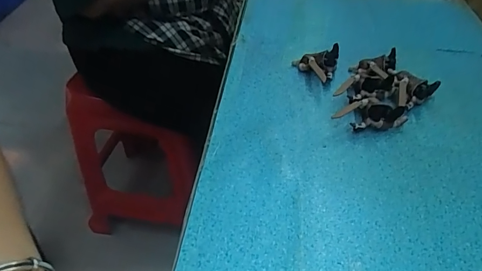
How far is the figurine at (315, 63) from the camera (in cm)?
47.0
